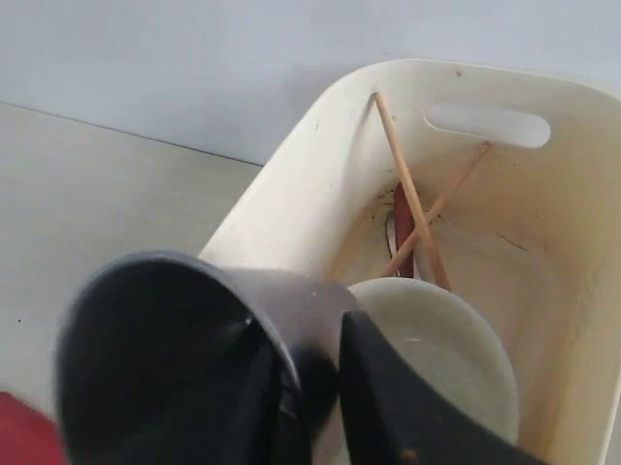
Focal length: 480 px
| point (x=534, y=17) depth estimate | 24.8cm |
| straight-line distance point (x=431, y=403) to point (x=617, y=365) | 12.9cm |
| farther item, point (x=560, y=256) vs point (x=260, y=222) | point (x=560, y=256) |
